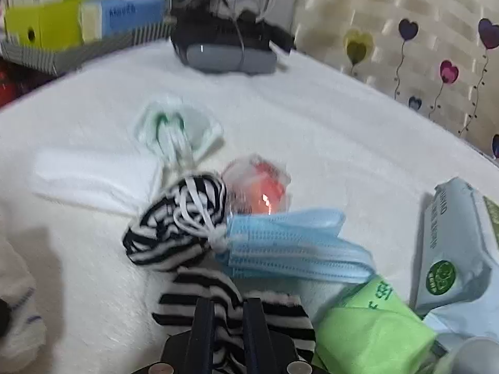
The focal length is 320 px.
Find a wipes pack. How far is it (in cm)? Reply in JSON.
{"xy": [481, 286], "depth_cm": 12.9}
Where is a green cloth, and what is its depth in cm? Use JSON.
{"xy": [372, 342], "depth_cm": 13.8}
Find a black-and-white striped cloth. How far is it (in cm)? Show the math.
Pixel: (173, 234)
Edges: (134, 263), (225, 194)
Span in the image = √((225 - 134)² + (263 - 194)²) = 114 px
Real span ≈ 6.5 cm
Depth = focal length · real span / span in the image = 320 · 6.5 / 114 = 18.2 cm
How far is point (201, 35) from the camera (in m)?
0.352
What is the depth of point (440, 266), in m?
0.172
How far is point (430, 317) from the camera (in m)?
0.144
